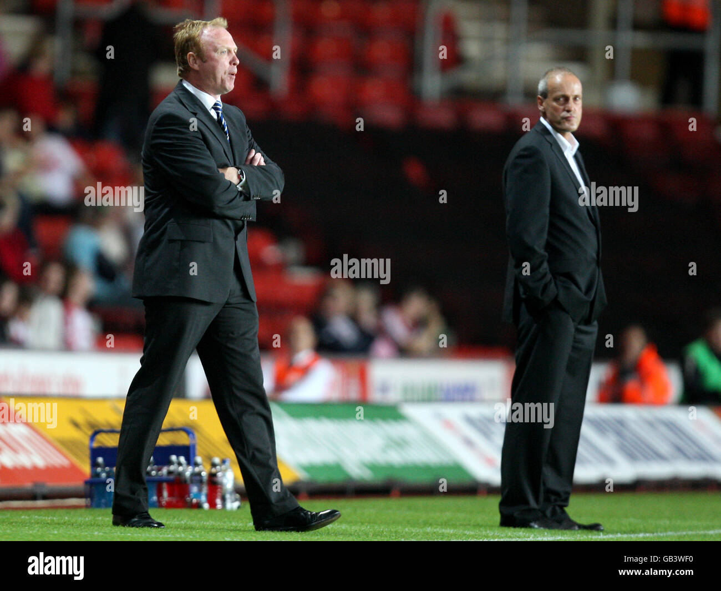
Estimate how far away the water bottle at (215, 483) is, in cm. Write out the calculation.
Endpoints: (213, 457), (215, 509)
Physical size ≈ 33.2 cm
Size in the image = √((215 − 213)² + (509 − 457)²) = 52 px
Focal length ≈ 1440 px
Distance from the camera = focal length × physical size ÷ size in the image = 1440 × 33.2 ÷ 52 = 919.4 cm
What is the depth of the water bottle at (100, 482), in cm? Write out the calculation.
Endpoints: (101, 456), (99, 507)
Physical size ≈ 31.9 cm
Size in the image = √((101 − 99)² + (507 − 456)²) = 51 px
Distance from the camera = focal length × physical size ÷ size in the image = 1440 × 31.9 ÷ 51 = 900.7 cm
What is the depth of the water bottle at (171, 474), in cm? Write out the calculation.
Endpoints: (170, 455), (166, 507)
Physical size ≈ 33.6 cm
Size in the image = √((170 − 166)² + (507 − 455)²) = 52 px
Distance from the camera = focal length × physical size ÷ size in the image = 1440 × 33.6 ÷ 52 = 930.5 cm
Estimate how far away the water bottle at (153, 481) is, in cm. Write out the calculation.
Endpoints: (151, 457), (152, 507)
Physical size ≈ 32.4 cm
Size in the image = √((152 − 151)² + (507 − 457)²) = 50 px
Distance from the camera = focal length × physical size ÷ size in the image = 1440 × 32.4 ÷ 50 = 933.1 cm
